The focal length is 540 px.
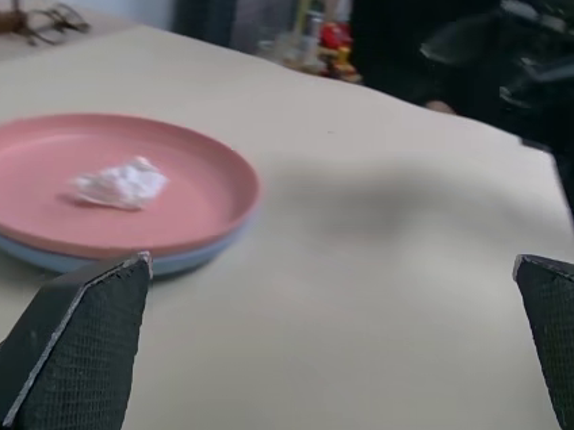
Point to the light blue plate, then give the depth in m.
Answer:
(53, 261), 0.285 m

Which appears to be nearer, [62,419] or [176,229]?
[62,419]

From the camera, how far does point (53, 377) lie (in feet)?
0.209

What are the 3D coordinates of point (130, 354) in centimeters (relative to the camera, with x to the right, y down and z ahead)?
(-2.7, 2.4, 9.1)

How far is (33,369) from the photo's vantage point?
0.200 ft

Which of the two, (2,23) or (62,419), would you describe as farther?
(2,23)

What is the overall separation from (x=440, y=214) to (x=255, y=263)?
0.620 ft

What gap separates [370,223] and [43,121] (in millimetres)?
268

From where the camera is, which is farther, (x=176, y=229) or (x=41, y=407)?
(x=176, y=229)

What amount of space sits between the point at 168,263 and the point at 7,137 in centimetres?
18.6

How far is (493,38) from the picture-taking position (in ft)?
1.204

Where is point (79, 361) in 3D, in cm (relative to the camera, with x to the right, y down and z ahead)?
(-2.8, 1.9, 7.0)

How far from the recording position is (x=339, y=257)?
0.373 meters

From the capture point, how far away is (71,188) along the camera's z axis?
370 millimetres

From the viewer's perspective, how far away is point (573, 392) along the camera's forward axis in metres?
0.083

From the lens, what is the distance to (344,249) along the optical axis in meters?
0.384

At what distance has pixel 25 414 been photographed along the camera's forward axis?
0.058 m

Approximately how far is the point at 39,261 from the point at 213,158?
0.168m
